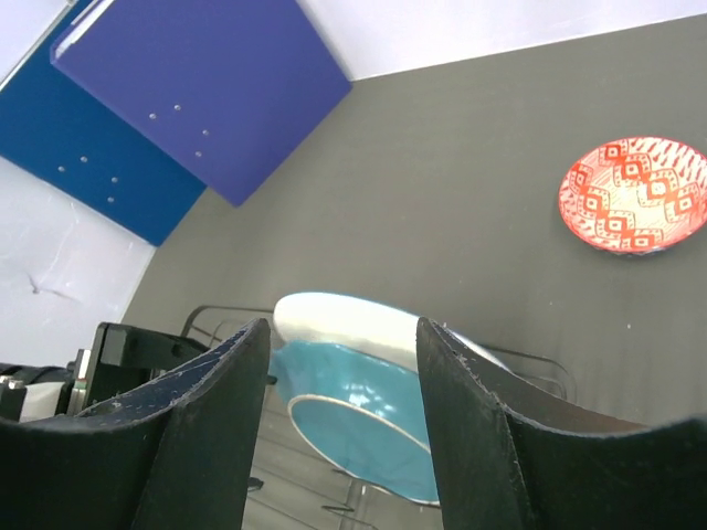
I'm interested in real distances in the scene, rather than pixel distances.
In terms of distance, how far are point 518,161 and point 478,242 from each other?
112mm

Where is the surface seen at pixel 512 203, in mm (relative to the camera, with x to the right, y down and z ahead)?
(179, -73, 488)

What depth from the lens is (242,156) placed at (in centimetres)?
68.3

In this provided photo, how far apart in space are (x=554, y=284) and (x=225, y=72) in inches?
19.95

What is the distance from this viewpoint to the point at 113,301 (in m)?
0.835

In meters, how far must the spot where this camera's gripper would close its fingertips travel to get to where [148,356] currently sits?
0.153

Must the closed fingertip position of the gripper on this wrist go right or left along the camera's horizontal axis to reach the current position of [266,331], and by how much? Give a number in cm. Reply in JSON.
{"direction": "left", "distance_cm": 2.4}

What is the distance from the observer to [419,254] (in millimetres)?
519

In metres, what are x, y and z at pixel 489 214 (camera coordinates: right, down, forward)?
(0.156, -0.062, 0.495)

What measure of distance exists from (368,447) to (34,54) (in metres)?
0.672

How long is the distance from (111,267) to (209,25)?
0.497 meters

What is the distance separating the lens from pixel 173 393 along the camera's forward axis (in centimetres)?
8.3

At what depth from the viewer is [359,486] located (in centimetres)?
43.1

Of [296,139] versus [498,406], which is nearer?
[498,406]

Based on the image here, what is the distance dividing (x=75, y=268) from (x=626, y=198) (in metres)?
0.849

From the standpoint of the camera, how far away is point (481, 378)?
92 mm

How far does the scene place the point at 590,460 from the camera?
0.154ft

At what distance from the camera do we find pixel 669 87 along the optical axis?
0.457 metres

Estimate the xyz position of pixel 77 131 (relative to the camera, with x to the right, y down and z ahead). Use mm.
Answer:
(-420, -209, 653)

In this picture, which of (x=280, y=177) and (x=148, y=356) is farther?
(x=280, y=177)

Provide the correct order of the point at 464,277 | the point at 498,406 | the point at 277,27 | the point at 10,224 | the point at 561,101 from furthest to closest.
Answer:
the point at 10,224
the point at 277,27
the point at 561,101
the point at 464,277
the point at 498,406

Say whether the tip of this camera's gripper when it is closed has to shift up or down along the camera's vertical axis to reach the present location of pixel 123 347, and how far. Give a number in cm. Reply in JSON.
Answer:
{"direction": "down", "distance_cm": 2.2}

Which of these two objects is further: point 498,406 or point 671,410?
point 671,410

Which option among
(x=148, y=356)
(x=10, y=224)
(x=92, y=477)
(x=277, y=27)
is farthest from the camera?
(x=10, y=224)

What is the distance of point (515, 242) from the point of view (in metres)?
0.465

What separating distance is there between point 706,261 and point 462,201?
242mm

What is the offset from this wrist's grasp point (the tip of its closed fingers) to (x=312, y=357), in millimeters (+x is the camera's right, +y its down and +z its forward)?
(-25, 41, 148)
